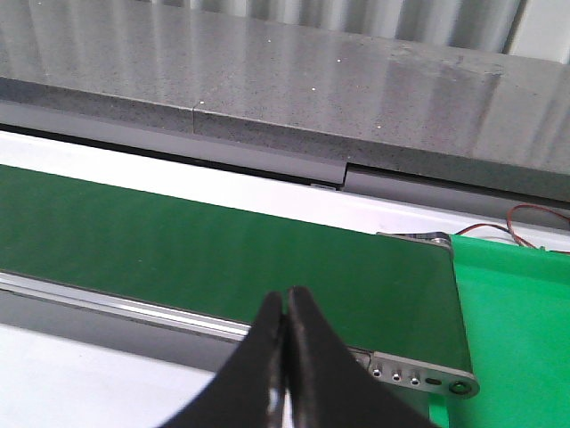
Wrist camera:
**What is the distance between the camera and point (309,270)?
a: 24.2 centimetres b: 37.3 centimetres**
b

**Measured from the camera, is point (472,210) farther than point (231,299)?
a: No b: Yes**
b

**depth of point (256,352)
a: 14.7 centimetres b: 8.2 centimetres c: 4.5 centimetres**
b

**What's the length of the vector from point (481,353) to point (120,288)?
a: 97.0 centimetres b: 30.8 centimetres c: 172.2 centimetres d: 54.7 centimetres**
b

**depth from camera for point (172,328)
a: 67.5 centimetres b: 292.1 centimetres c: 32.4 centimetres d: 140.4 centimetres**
c

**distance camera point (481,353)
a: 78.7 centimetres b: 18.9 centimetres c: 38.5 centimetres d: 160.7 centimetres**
c

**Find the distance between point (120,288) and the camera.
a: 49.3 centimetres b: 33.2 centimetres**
b

